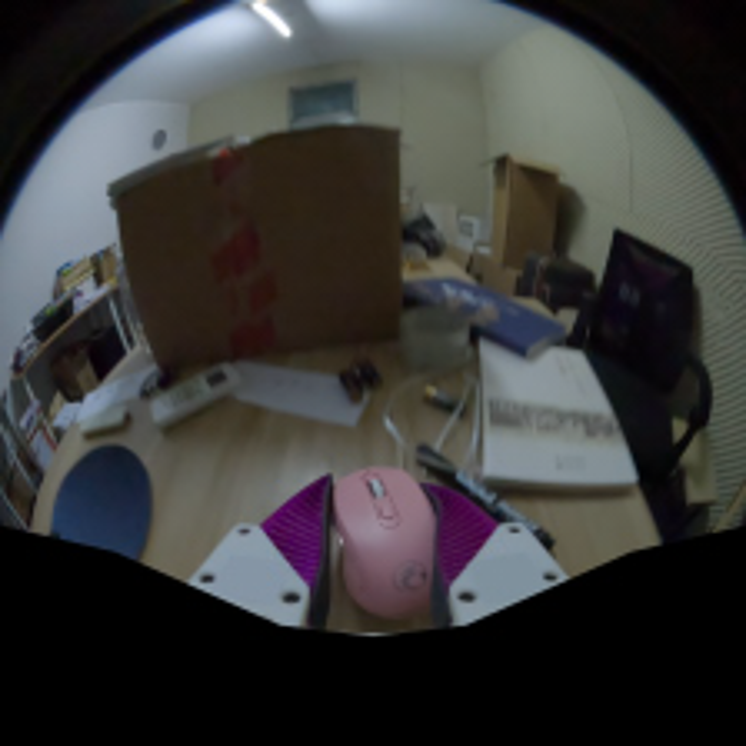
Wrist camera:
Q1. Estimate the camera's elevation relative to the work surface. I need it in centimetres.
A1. 21.2

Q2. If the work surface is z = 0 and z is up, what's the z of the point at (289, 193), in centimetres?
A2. 22.5

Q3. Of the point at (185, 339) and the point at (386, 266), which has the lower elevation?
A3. point at (185, 339)

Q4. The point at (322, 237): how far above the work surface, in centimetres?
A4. 16.3

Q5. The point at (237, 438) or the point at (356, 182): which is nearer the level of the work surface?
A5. point at (237, 438)

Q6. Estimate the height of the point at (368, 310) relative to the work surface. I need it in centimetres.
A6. 5.4

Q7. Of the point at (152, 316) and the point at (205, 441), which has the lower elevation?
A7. point at (205, 441)

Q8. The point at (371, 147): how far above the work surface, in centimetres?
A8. 28.0

